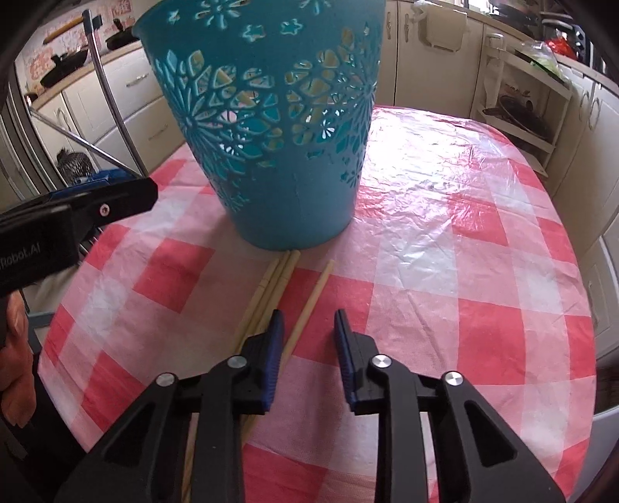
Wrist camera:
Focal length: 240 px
What depth does the camera see the spot at pixel (426, 141) at, in centimetres? A rough figure will do. Answer in JSON.
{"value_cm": 24}
What depth does the camera see the spot at pixel (295, 353) at, in centimetres? A rough figure will do. Answer in JSON.
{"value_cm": 12}
What depth does the camera see the spot at pixel (397, 82) at, in centimetres? A rough figure will do. Answer in JSON.
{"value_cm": 81}
What depth does the camera see the spot at pixel (295, 81) at, in centimetres? A rough figure will do. Answer in JSON.
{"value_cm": 7}
What depth does the camera see the spot at pixel (282, 148) at, in centimetres? A rough figure will do. Answer in JSON.
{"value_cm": 10}
What depth does the camera see the spot at pixel (435, 383) at, in centimetres? A rough figure will do. Answer in JSON.
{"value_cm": 7}
Estimate how far from the lens the spot at pixel (360, 211) is. (in centimetres) A rough figure will do. Answer in JSON.
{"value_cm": 18}
Between the spot at pixel (282, 148) and the spot at pixel (397, 82), how far is it, in centimetres? A rough figure will do. Answer in JSON.
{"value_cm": 111}
